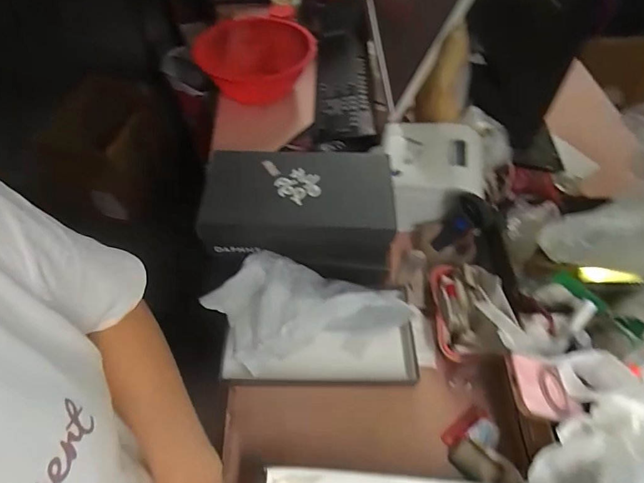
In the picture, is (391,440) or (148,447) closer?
(148,447)

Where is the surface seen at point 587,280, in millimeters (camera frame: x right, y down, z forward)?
(393, 57, 609)

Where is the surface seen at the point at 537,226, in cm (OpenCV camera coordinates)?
(32.5, -2.3, 61.9)

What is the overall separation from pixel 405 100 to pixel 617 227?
43.2cm

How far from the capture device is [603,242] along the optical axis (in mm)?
577

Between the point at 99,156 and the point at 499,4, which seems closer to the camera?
the point at 499,4

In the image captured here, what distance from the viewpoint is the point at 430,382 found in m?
0.639

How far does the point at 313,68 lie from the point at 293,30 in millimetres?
101

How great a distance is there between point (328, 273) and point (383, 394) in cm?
20.9

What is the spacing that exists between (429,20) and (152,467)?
4.373 feet

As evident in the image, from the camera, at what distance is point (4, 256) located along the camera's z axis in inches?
8.97

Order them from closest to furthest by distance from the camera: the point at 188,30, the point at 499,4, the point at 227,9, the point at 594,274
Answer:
the point at 594,274, the point at 499,4, the point at 227,9, the point at 188,30

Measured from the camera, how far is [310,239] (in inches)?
23.91

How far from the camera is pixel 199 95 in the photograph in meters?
1.272

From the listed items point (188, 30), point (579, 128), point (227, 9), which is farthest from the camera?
point (188, 30)

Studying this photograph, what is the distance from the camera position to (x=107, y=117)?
5.272 ft

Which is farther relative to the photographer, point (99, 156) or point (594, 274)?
point (99, 156)

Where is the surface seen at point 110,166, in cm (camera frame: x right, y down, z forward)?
(-90.4, -32.0, 171.1)

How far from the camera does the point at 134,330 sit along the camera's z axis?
370 mm

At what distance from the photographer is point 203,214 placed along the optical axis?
1.960 feet

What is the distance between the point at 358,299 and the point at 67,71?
1618 millimetres

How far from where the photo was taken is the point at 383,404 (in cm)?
63.5

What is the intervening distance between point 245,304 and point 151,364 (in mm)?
266
